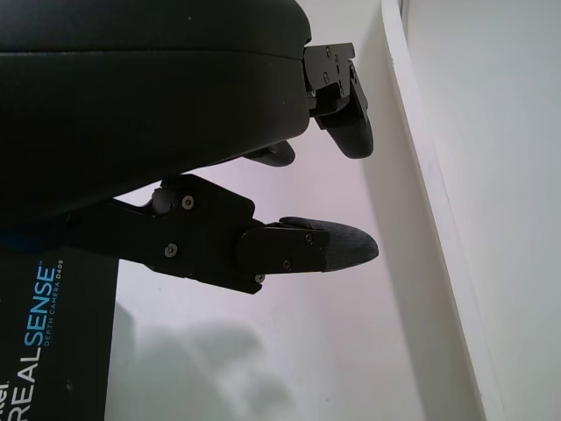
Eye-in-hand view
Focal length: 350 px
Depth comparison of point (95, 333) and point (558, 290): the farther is point (558, 290).
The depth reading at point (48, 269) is 15.6 cm.
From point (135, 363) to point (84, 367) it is 8.3 cm.
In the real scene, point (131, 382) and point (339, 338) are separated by 27.2 cm, point to point.
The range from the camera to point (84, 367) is 15.8 cm.
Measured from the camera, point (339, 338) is 43.2 cm away.
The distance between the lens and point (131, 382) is 22.9 cm.
